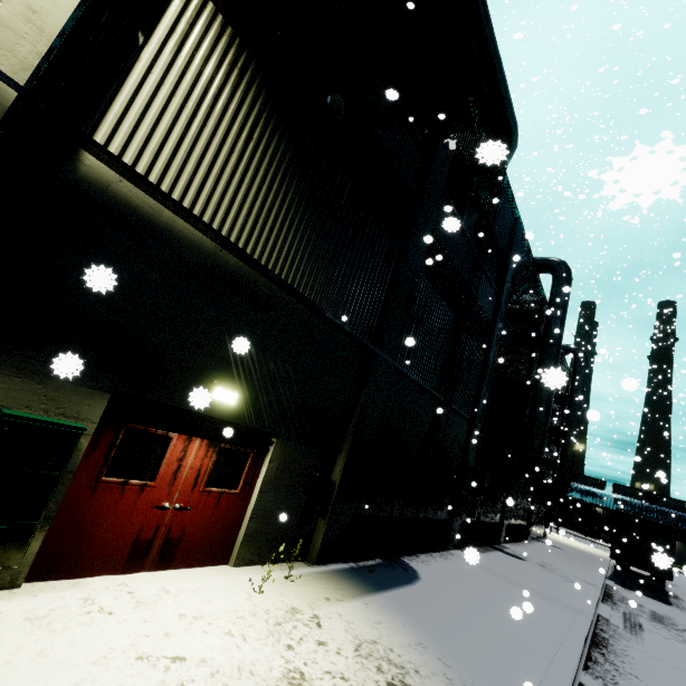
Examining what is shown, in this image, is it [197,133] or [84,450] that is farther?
[197,133]

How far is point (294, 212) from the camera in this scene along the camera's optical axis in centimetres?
666

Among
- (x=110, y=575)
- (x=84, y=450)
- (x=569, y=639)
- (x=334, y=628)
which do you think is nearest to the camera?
(x=84, y=450)

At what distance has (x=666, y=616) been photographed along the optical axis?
15.6 m

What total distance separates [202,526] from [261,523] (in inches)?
46.6

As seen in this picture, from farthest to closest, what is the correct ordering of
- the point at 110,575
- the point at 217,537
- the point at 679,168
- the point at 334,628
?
the point at 217,537 → the point at 334,628 → the point at 110,575 → the point at 679,168

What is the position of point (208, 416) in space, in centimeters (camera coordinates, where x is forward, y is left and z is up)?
(573, 217, -118)

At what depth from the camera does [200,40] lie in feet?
16.7

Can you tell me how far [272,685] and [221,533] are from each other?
8.92ft

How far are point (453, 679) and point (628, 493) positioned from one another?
8497 centimetres

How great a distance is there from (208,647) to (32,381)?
11.7 feet

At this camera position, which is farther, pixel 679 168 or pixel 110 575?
pixel 110 575

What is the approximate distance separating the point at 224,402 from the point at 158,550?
233 cm

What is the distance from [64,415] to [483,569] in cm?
1322

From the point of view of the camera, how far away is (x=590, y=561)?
963 inches

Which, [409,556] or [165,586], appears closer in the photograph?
[165,586]

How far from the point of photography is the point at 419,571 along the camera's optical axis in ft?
31.2

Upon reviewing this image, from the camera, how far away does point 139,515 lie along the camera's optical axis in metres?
5.01

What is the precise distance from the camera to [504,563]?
1420 cm

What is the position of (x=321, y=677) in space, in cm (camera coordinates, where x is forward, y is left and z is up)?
(410, 26, -389)

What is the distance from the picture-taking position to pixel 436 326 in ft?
38.1

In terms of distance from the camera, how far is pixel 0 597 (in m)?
3.74

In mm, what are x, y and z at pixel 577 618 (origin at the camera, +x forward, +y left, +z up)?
(9738, -6409, -7547)
